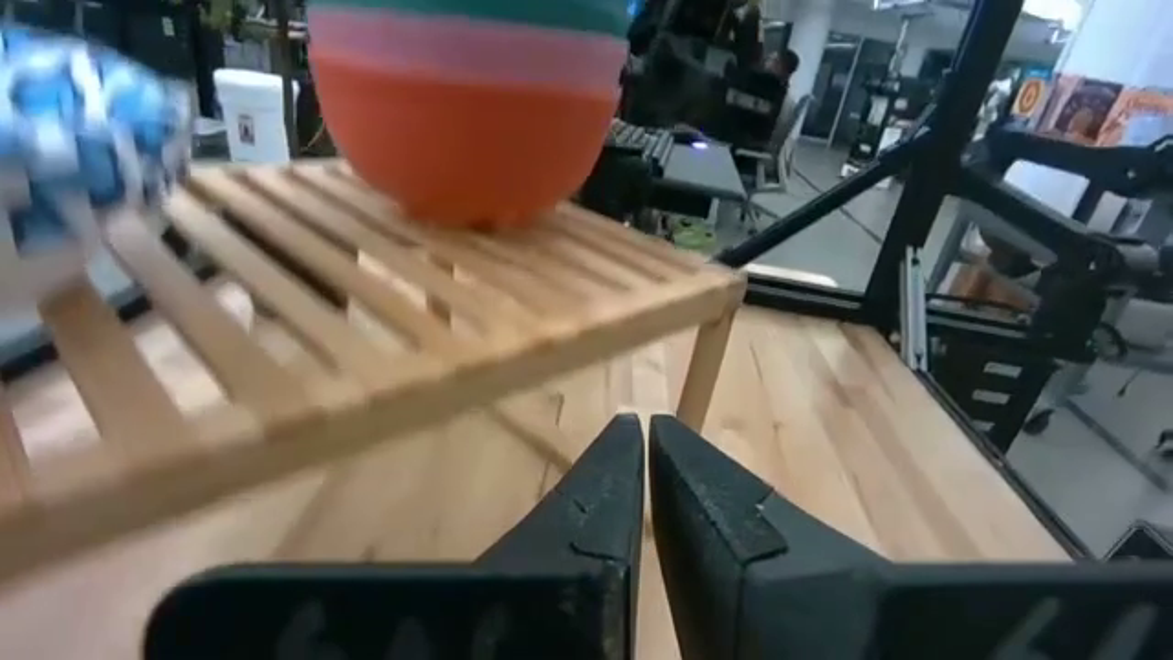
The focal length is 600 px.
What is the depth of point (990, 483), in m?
0.490
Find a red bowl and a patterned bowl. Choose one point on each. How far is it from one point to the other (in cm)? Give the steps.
Red bowl: at (479, 153), depth ≈ 25.6 cm
Patterned bowl: at (470, 98), depth ≈ 23.9 cm
Difference in the image plane ≈ 1.7 cm
Depth difference = 25.6 − 23.9 = 1.7 cm
Distance = √(difference in the image plane² + depth difference²) = √(1.7² + 1.7²) = 2.4 cm
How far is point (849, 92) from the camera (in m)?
3.883
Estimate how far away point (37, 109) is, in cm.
15.7
